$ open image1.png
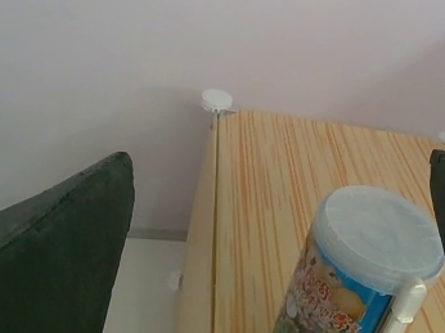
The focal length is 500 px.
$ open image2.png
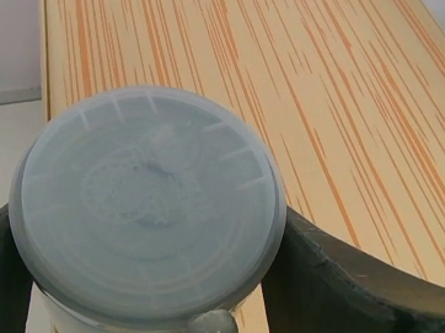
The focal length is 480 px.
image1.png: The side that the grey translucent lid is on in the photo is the right.
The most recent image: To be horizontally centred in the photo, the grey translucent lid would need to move right.
